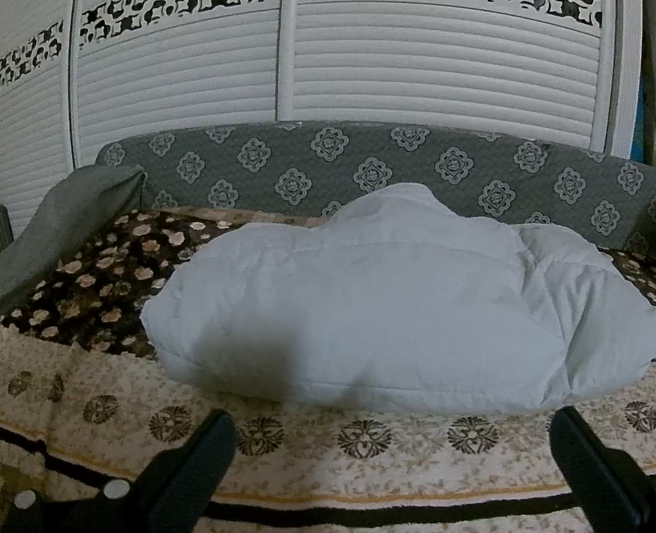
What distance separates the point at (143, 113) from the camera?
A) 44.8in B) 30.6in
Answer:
A
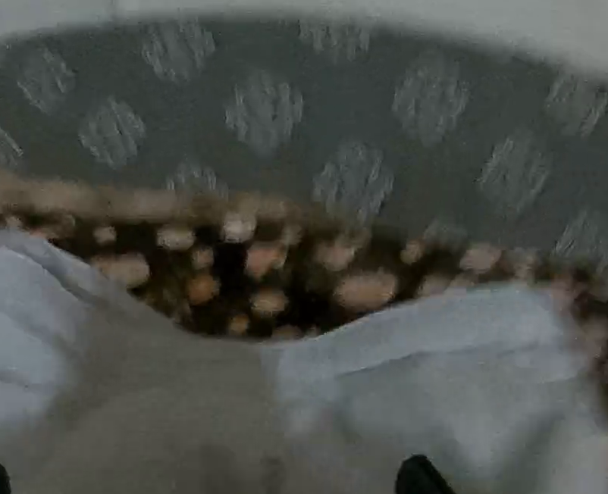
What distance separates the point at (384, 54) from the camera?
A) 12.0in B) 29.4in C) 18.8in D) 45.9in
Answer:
C
